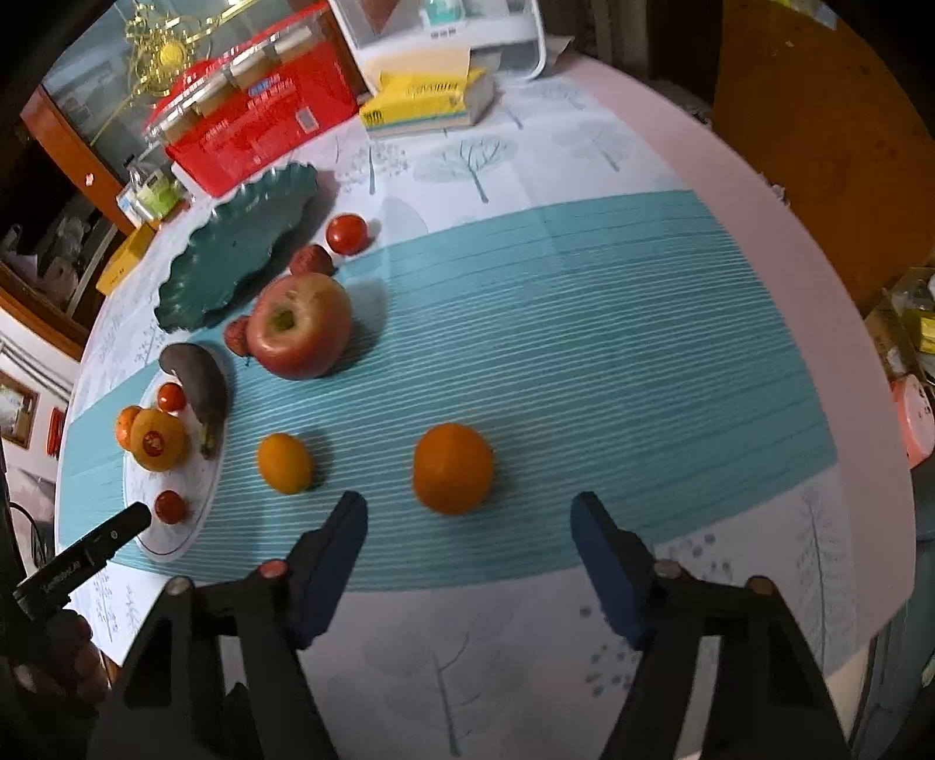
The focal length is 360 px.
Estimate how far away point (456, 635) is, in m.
0.144
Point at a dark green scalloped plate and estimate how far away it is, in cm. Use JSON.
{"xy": [225, 252], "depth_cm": 30.9}
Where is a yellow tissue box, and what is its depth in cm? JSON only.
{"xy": [410, 101], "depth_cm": 27.7}
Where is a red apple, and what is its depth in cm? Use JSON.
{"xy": [300, 320], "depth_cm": 17.3}
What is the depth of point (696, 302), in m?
0.178
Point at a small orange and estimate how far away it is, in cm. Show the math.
Position in the image: (453, 463)
Edge pixels: (450, 514), (456, 423)
Size in pixels = √((456 - 450)² + (514 - 423)²) = 91 px
Actual size ≈ 3.8 cm
Distance = focal length · actual size / size in pixels = 360 · 3.8 / 91 = 15.0 cm
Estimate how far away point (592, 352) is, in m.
0.181
